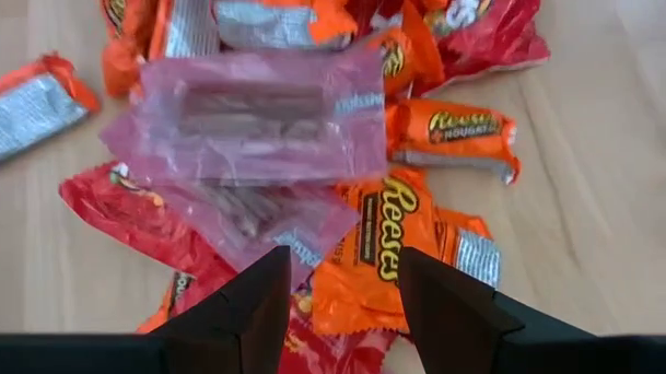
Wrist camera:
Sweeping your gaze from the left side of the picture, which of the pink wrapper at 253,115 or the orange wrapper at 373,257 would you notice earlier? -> the pink wrapper
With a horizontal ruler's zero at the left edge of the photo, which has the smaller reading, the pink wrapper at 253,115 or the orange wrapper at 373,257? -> the pink wrapper
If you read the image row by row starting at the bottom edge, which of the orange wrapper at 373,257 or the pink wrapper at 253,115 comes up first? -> the orange wrapper
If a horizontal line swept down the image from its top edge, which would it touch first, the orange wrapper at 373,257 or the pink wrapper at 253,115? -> the pink wrapper
